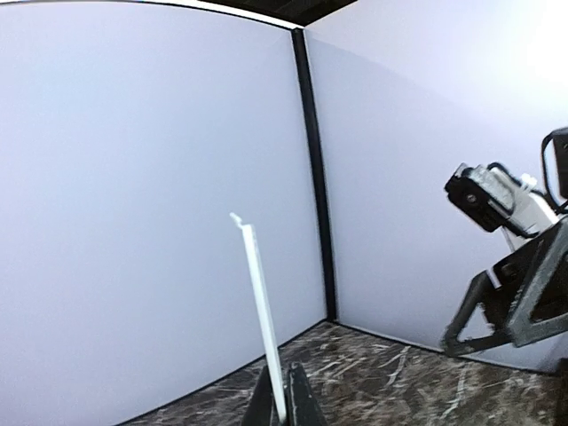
pixel (467, 24) distance from lens: 20 inches
closer to camera (pixel (197, 344) vs pixel (404, 295)): pixel (197, 344)
pixel (511, 181) distance to camera: 7 inches
